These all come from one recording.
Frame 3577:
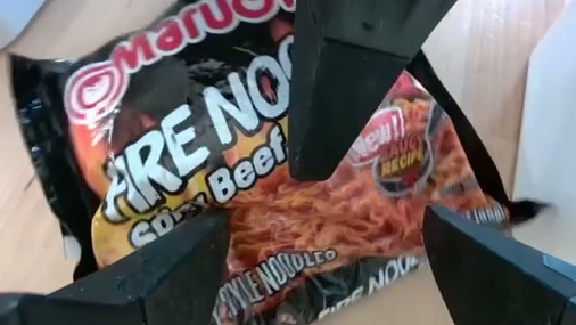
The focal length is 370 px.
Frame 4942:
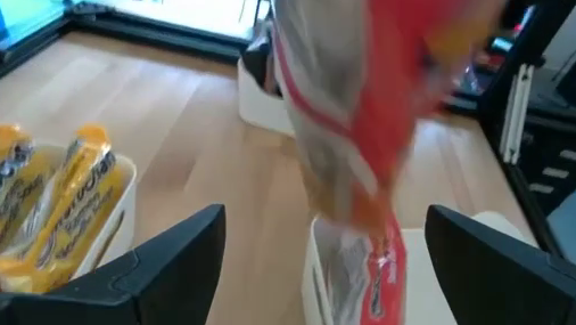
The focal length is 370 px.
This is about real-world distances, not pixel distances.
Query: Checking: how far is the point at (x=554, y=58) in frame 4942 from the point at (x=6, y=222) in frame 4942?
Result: 390.3 centimetres
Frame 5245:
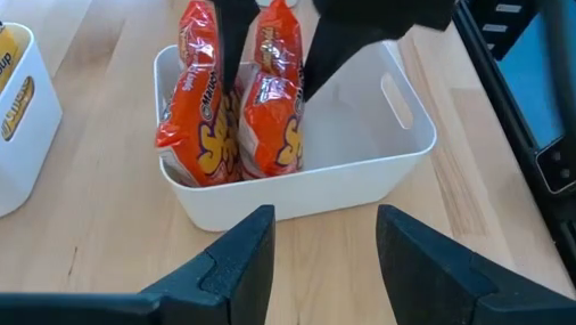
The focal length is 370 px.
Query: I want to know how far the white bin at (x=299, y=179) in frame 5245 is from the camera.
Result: 24.5 centimetres
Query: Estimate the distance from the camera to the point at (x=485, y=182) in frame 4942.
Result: 51.8 centimetres
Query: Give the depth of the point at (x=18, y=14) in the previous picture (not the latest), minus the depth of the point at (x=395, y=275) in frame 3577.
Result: 223.8 centimetres
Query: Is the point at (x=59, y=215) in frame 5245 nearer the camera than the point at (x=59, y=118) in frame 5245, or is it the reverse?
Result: the point at (x=59, y=215) in frame 5245
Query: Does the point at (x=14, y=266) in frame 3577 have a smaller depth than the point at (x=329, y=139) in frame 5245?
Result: yes
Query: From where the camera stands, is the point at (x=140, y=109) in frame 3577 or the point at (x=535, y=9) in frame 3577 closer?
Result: the point at (x=140, y=109) in frame 3577
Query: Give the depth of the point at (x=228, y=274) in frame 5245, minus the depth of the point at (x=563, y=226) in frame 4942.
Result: -171.7 centimetres
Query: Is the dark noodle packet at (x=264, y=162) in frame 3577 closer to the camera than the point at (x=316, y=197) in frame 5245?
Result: yes
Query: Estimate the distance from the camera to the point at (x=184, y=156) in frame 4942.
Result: 44.9 centimetres
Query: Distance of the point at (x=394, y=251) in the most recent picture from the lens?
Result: 9.0 centimetres
